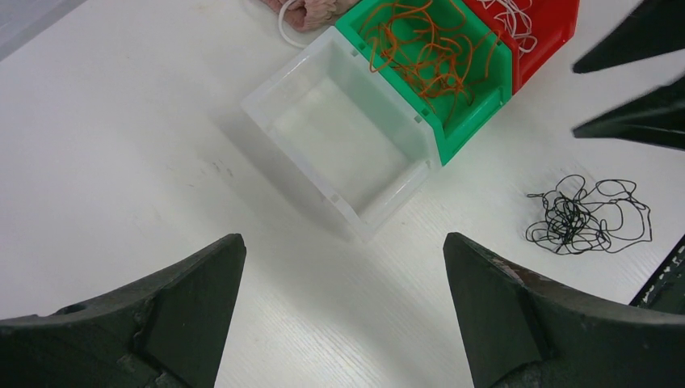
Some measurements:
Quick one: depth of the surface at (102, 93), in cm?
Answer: 38.4
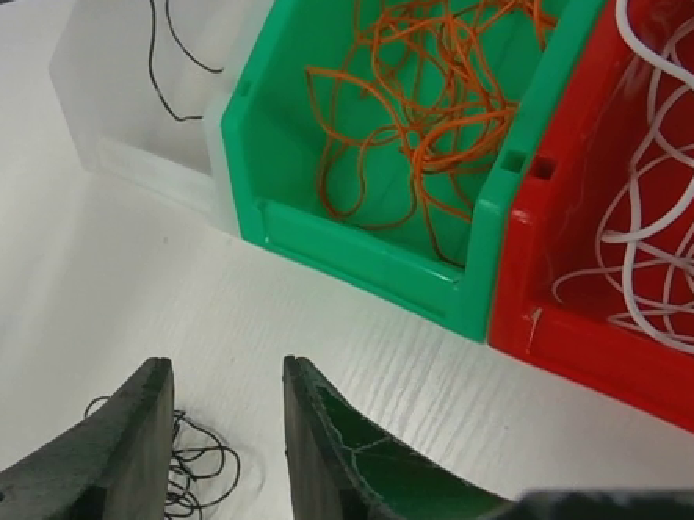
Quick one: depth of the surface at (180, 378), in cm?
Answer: 35.1
